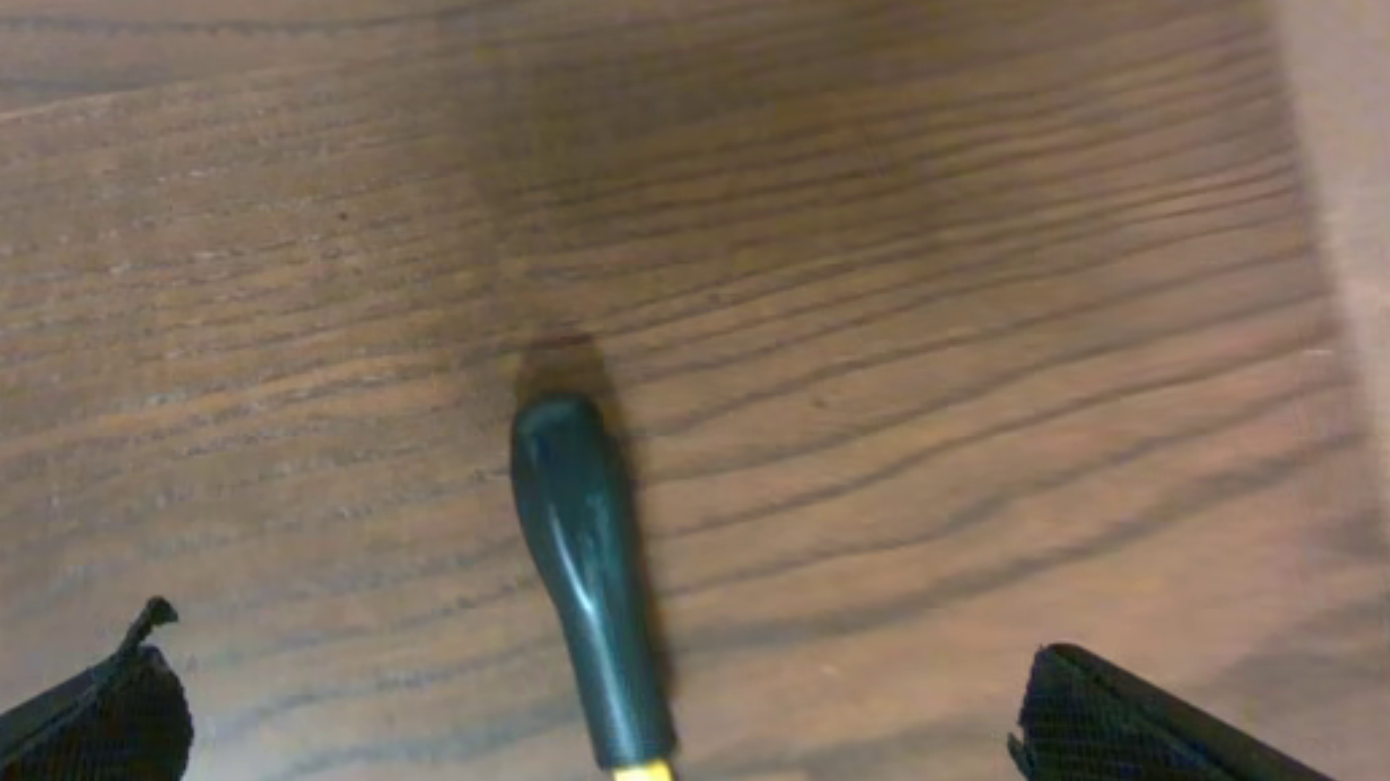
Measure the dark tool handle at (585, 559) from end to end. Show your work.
Actual span: about 7.4 cm
Endpoints: (553, 397), (627, 767)
Apparent span = sqrt((627 - 553)^2 + (767 - 397)^2) = 377 px
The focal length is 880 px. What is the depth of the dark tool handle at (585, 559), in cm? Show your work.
Depth = focal length * actual span / apparent span = 880 * 7.4 / 377 = 17.3 cm
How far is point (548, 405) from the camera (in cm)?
17.3
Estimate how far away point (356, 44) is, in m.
0.190
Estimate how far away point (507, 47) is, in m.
0.193
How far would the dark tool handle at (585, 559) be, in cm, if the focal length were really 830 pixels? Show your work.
Depth = focal length * actual span / apparent span = 830 * 7.4 / 377 = 16.3 cm
